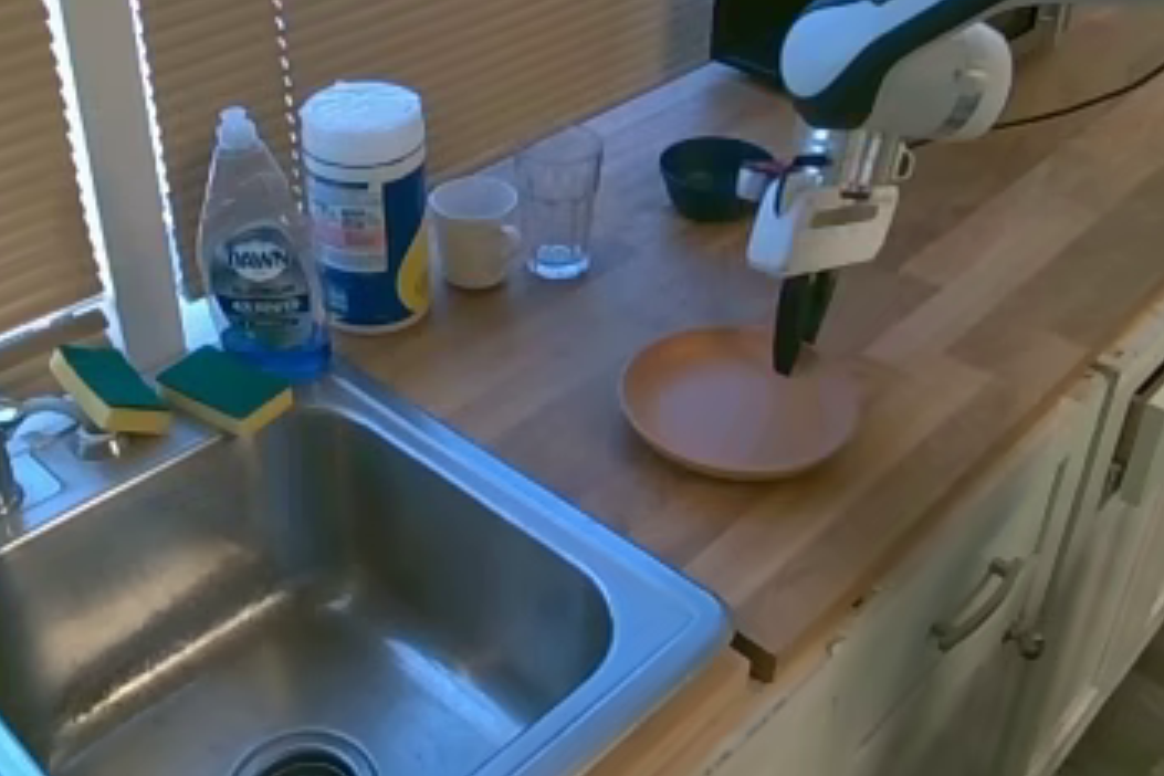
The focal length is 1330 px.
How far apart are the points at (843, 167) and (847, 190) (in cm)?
2.6
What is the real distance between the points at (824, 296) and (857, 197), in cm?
9.8
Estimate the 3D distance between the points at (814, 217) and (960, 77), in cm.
16.4
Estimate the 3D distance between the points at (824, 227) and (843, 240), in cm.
4.8
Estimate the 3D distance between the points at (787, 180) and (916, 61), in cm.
14.1
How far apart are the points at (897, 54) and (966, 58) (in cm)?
8.9
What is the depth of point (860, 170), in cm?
106.9
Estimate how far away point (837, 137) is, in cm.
106.6
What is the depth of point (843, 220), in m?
1.11
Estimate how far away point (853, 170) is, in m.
1.07
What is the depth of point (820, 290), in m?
1.14
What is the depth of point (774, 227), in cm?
104.5
